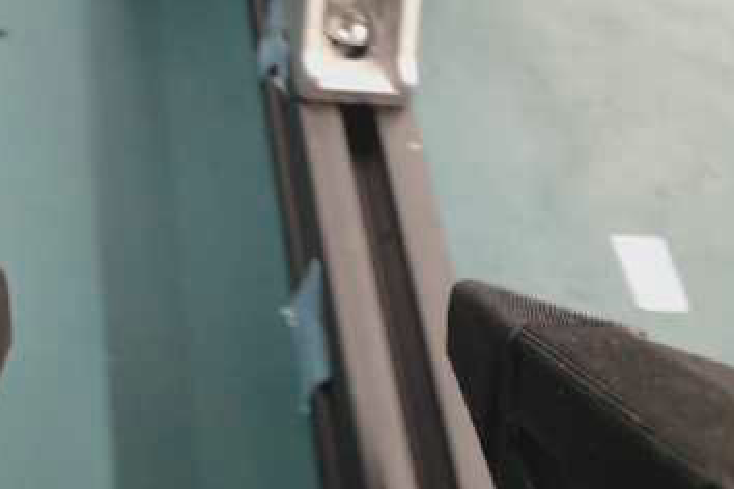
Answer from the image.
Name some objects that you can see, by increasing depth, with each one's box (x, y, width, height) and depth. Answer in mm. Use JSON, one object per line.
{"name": "blue tape piece", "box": [280, 259, 52, 155], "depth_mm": 201}
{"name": "white tape piece", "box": [610, 234, 80, 79], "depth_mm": 255}

